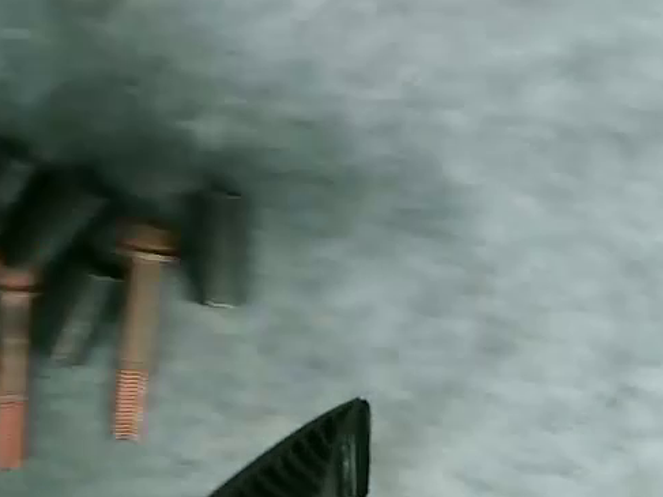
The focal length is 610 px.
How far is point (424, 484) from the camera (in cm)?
20.3
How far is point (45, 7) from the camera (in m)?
0.19
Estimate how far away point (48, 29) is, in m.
0.19
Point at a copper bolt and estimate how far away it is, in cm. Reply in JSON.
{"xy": [146, 245], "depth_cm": 18.9}
